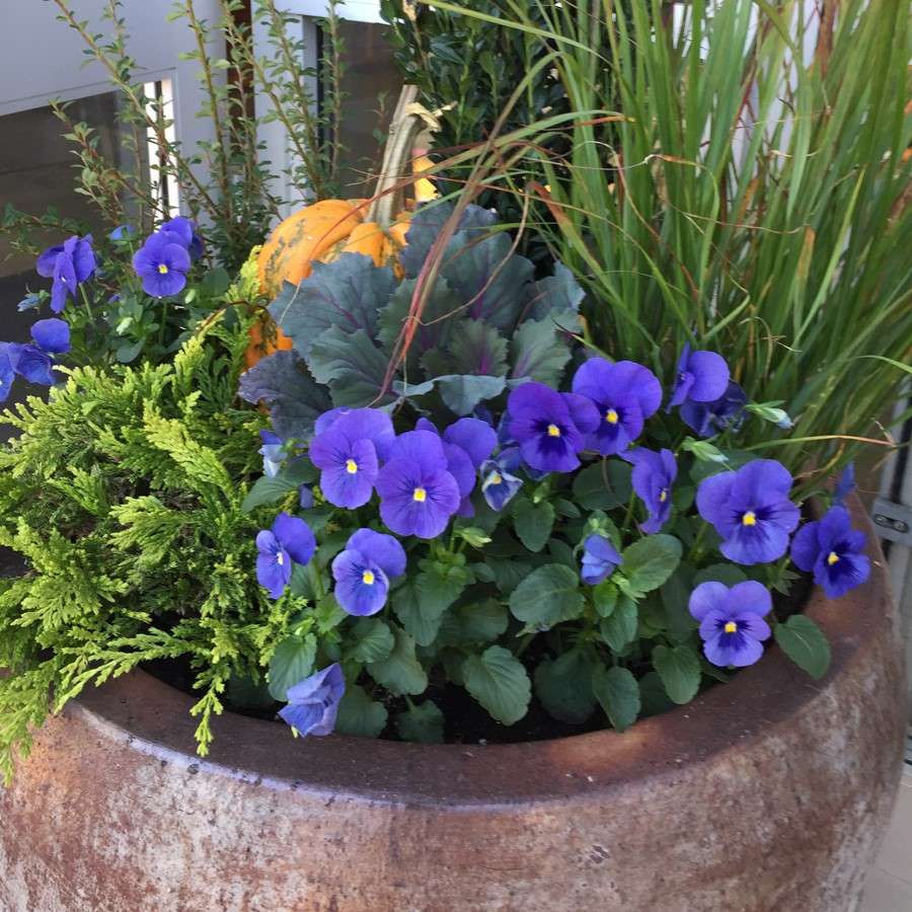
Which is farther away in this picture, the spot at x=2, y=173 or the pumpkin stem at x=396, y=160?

spot at x=2, y=173

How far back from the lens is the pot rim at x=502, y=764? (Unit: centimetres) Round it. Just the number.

86

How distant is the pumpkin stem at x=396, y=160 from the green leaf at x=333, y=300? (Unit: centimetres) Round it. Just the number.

16

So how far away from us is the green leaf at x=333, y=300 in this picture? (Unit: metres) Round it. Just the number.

1.00

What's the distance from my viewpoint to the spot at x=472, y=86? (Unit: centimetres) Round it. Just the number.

106

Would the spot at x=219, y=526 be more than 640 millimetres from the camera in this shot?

Yes

